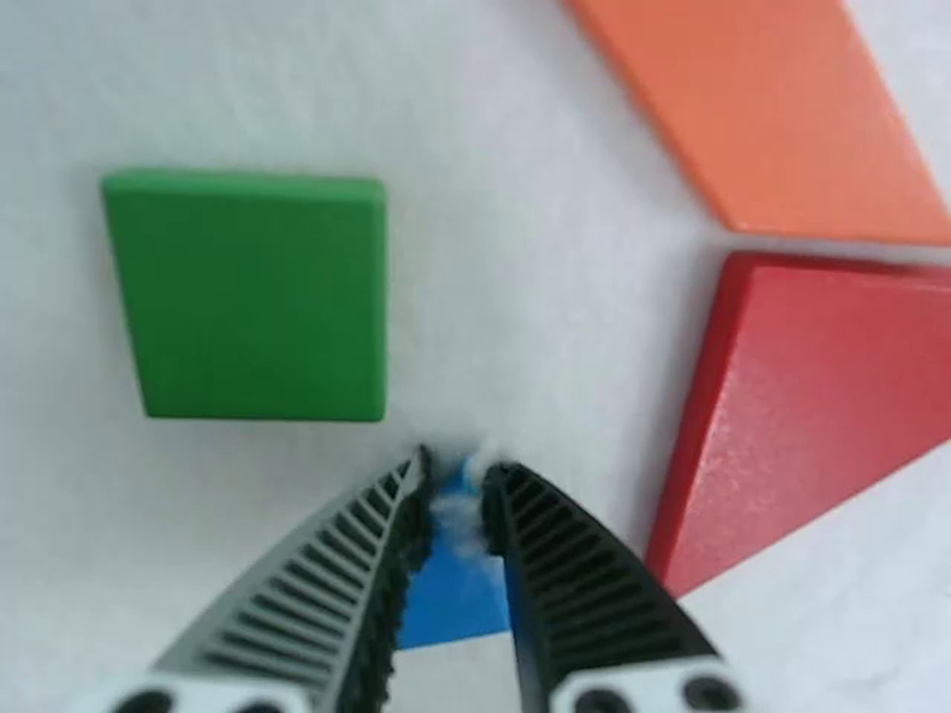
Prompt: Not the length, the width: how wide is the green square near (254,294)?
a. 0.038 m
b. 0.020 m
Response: a

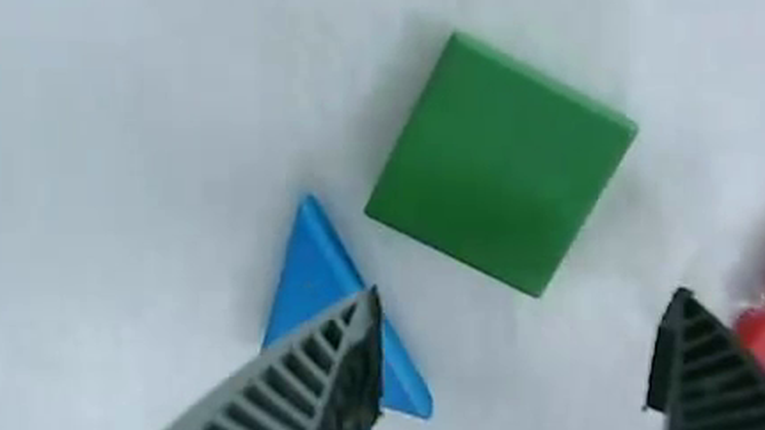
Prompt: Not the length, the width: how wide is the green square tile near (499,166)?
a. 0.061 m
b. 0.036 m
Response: b

